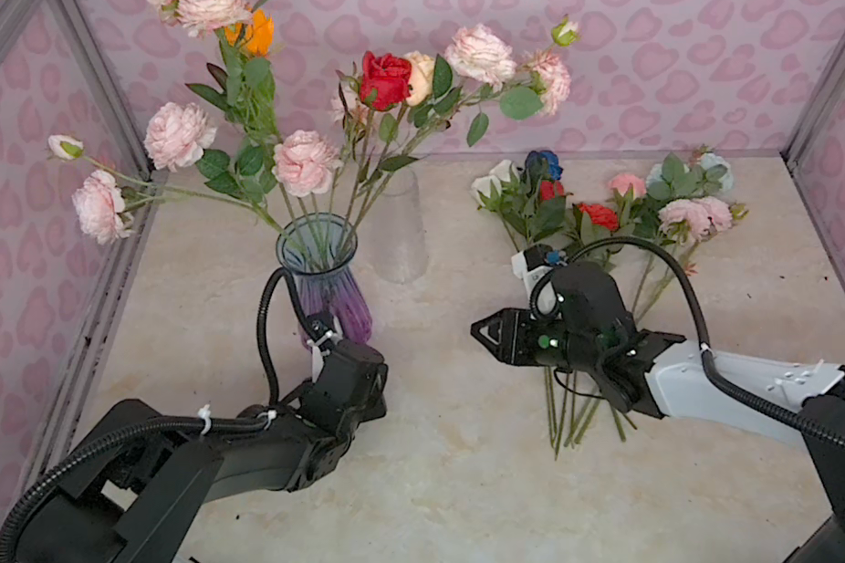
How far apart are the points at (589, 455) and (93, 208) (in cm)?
66.6
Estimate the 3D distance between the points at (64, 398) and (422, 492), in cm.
54.4
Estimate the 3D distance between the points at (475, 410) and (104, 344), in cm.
56.1
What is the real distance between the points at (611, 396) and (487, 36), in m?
0.389
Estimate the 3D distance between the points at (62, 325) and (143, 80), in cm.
41.1
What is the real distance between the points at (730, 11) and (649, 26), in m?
0.122
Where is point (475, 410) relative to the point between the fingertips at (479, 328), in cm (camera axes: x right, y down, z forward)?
-0.3, 11.6, 3.2
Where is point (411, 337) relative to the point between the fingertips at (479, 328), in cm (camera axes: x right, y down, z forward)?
-9.4, 3.0, 10.7
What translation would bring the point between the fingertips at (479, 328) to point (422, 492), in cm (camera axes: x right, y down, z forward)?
-7.4, 20.0, -3.6
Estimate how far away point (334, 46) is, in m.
1.099
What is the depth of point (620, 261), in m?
1.089
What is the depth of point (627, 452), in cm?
89.4
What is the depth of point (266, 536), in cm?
82.9
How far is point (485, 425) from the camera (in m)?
0.918
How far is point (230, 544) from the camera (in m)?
0.821
